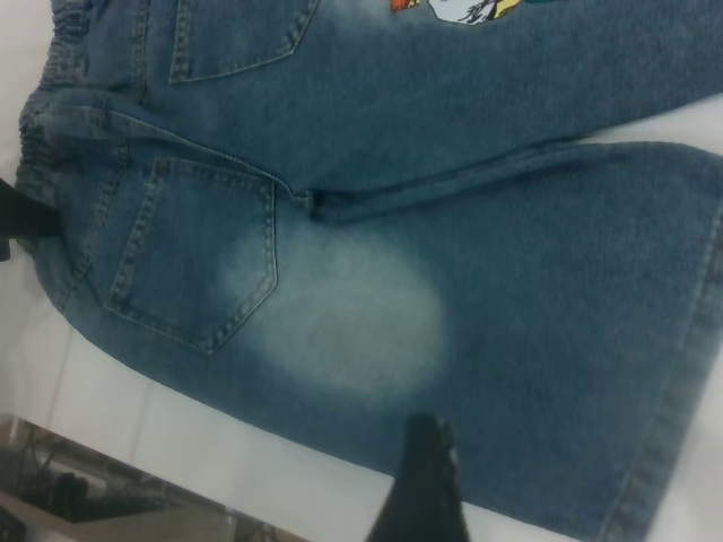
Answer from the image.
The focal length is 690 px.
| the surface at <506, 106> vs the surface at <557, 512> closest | surface at <557, 512> |
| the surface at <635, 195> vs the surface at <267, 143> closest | surface at <635, 195> |
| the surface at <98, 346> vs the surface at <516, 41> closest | surface at <516, 41> |
